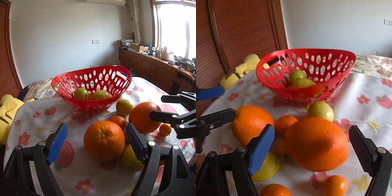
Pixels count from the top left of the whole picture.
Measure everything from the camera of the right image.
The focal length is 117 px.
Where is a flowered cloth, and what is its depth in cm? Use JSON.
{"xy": [380, 120], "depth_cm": 21.9}
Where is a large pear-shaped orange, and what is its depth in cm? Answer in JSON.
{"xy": [318, 143], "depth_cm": 12.9}
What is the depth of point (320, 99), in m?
0.265
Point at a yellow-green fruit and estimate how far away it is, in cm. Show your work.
Pixel: (320, 111)
Endpoints: (308, 107), (333, 113)
Span in pixels = sqrt((333 - 308)^2 + (113 - 107)^2) = 26 px
Actual span: about 4.9 cm
Depth = focal length * actual span / span in pixels = 117 * 4.9 / 26 = 22.1 cm
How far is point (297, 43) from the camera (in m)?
2.246
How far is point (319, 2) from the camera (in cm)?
153.6
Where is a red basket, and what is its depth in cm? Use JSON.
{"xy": [333, 60], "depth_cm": 33.7}
